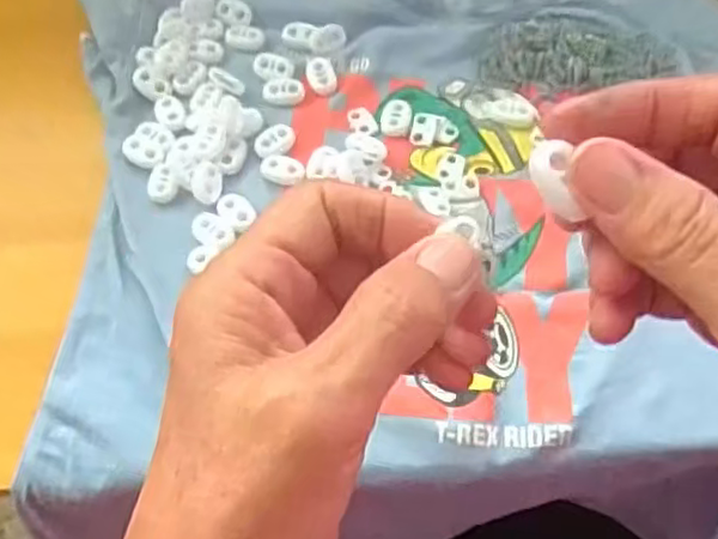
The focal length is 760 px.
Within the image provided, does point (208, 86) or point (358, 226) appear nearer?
point (358, 226)

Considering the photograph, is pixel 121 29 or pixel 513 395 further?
pixel 121 29

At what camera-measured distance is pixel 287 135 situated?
391mm

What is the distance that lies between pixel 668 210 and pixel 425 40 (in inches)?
10.53

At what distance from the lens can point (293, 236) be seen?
202mm

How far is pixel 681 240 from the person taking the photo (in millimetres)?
182

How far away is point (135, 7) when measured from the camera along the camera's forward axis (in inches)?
16.71

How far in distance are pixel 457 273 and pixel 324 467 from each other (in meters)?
0.061

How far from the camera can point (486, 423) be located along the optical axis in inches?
12.44

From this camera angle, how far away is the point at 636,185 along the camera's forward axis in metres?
0.190

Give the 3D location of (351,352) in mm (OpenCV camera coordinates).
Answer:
(-2, 18, 169)

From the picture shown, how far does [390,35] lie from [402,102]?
4.9cm

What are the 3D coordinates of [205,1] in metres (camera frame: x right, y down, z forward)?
(-0.088, -0.153, 0.433)

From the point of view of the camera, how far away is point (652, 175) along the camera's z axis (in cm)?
19.2

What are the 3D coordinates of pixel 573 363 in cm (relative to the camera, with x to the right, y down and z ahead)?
(9.2, 4.1, 33.1)

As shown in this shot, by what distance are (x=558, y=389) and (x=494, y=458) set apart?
1.60 inches

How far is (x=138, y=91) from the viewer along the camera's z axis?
40.4cm

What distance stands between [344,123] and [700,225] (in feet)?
0.802

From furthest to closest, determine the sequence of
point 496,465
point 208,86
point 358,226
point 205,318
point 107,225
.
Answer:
1. point 208,86
2. point 107,225
3. point 496,465
4. point 358,226
5. point 205,318

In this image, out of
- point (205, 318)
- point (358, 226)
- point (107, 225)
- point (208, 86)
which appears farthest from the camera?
point (208, 86)

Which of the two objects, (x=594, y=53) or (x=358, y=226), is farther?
(x=594, y=53)

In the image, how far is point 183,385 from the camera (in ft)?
0.608

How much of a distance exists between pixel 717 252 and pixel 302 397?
10.0cm
